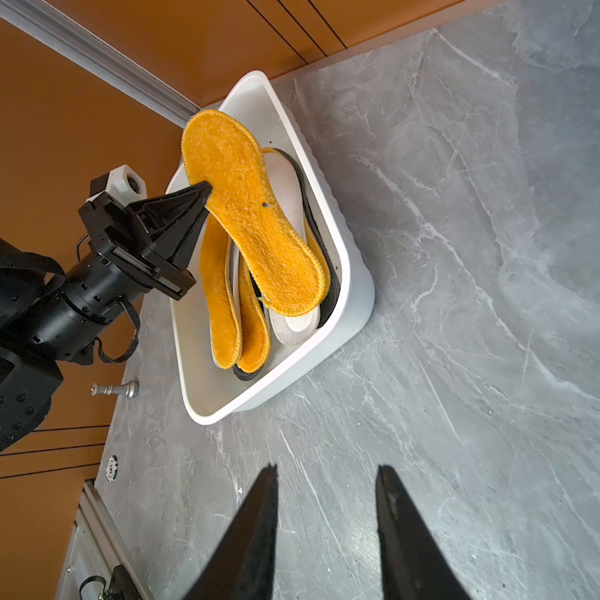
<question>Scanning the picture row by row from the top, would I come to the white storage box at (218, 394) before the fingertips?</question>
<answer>yes</answer>
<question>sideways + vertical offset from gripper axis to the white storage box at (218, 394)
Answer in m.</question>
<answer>0.126m to the left, then 0.181m down</answer>
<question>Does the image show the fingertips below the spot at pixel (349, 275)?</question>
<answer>yes</answer>
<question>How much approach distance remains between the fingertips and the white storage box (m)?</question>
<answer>approximately 0.233m</answer>
